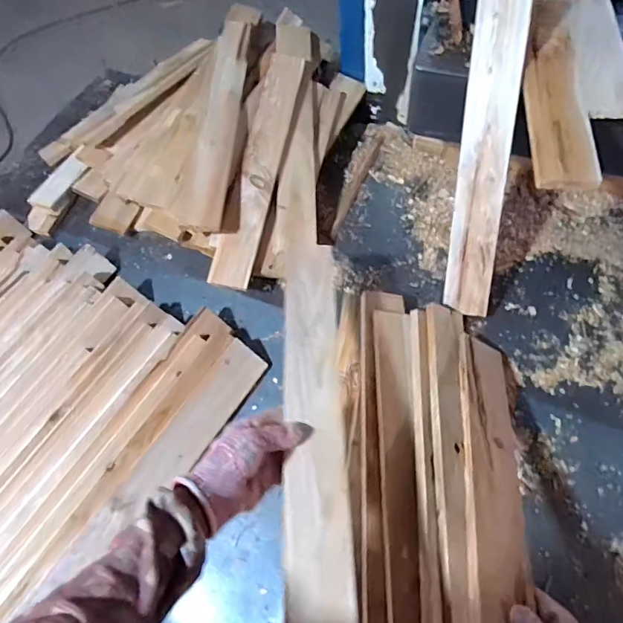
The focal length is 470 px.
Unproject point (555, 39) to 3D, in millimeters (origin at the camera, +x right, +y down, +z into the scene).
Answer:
(342, -382, 659)

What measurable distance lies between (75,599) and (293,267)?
455 mm

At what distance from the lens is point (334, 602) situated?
43.6 centimetres

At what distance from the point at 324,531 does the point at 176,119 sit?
73.9cm

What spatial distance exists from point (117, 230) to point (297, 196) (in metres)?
0.357

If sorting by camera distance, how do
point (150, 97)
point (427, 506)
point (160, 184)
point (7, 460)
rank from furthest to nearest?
point (150, 97) → point (160, 184) → point (7, 460) → point (427, 506)

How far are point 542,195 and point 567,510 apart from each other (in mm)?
536

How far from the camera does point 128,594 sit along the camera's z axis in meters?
0.359

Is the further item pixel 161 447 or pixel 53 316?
pixel 53 316

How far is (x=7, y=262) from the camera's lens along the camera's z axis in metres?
0.847

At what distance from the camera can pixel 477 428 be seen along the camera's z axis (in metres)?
0.570

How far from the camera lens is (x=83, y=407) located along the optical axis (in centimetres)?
70.4

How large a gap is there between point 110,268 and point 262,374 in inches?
14.16

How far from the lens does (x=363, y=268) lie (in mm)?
830

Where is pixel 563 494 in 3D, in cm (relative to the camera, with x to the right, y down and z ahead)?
(33.5, 24.3, 62.7)

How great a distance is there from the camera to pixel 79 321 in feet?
2.532

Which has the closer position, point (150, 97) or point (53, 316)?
point (53, 316)

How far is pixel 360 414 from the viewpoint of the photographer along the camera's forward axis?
66.6cm

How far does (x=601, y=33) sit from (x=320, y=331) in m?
0.574

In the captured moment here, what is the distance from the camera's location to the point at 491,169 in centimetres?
68.0

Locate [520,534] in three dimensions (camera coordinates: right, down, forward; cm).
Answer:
(21.5, 23.0, 48.4)

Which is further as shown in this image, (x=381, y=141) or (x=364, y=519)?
(x=381, y=141)

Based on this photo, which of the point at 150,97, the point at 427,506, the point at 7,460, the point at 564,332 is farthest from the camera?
the point at 150,97
